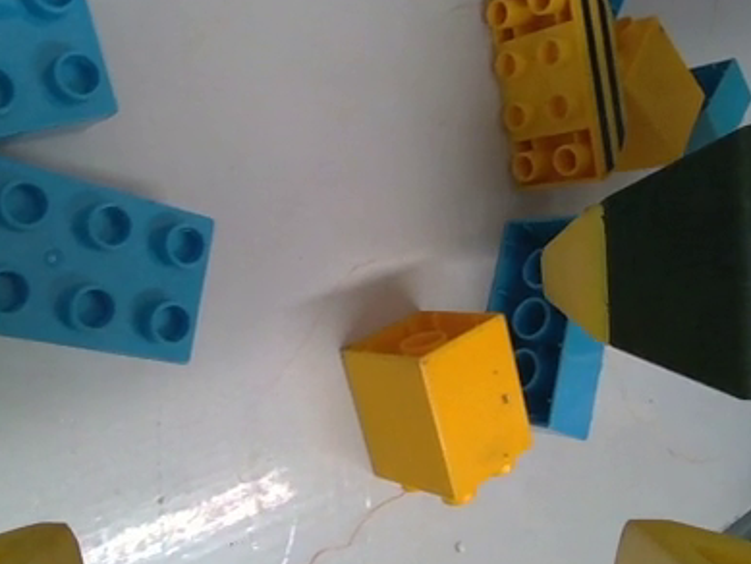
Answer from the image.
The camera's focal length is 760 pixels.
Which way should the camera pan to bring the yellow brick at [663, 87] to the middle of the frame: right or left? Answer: Right.
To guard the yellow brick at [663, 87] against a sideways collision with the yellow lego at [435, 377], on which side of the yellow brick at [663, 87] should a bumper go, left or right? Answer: Left.
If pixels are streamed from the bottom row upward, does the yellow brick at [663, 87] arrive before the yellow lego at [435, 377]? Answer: No.
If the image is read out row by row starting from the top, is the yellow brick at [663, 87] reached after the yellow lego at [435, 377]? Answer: No.
